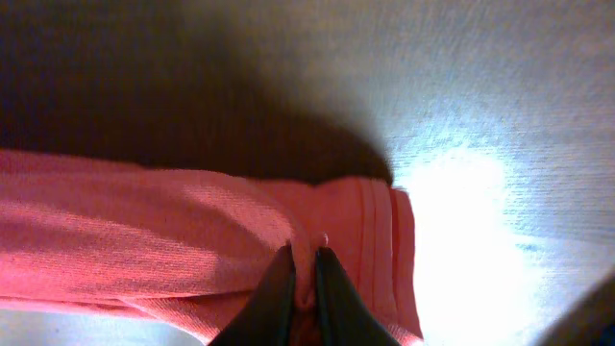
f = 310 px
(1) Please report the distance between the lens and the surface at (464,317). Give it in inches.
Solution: 10.2
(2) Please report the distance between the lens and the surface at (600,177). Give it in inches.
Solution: 7.3
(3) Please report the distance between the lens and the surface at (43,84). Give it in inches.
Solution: 6.8
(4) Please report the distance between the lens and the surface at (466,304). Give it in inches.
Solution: 9.9
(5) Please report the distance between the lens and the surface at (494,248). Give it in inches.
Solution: 8.7
